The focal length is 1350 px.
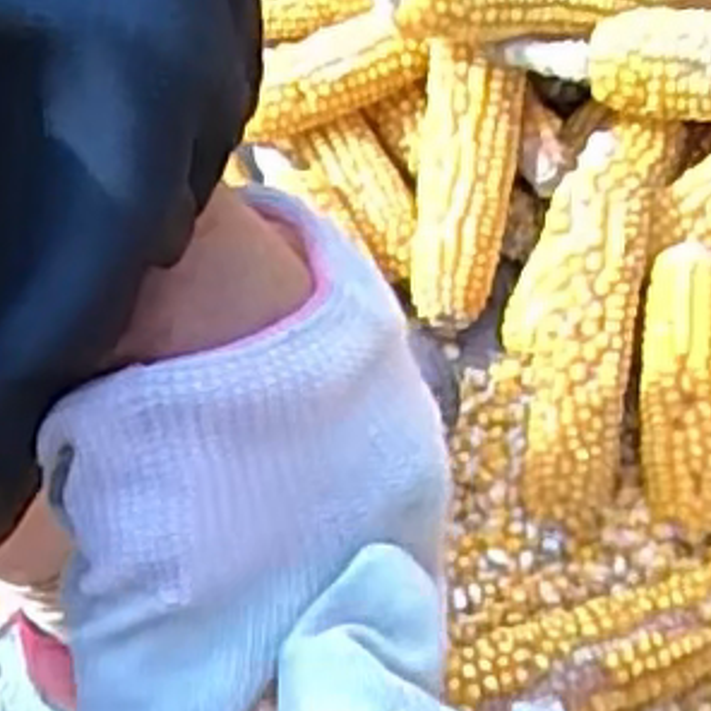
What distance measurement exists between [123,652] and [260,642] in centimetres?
2.5

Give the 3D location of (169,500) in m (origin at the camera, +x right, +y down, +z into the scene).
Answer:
(-0.032, 0.025, 0.234)

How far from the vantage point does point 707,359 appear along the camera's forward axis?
24.63 inches

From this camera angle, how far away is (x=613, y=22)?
0.633 metres

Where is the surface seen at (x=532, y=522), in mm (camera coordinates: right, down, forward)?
(83, 79, 638)

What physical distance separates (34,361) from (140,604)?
0.155 feet

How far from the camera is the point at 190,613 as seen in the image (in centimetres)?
24.1

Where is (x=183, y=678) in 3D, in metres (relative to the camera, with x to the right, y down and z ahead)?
(-0.031, 0.058, 0.244)

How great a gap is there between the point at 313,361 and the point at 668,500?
0.426 m

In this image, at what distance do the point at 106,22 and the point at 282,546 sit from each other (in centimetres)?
9.5

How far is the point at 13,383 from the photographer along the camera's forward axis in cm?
23.4

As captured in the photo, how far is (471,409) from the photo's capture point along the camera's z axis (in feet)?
2.261

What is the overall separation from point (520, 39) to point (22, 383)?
0.477 meters

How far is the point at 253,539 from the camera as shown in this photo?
238mm

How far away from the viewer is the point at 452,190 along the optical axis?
0.673 m

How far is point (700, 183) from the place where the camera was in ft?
2.151

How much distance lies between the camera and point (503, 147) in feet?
2.256

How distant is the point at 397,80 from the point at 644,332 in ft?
0.667
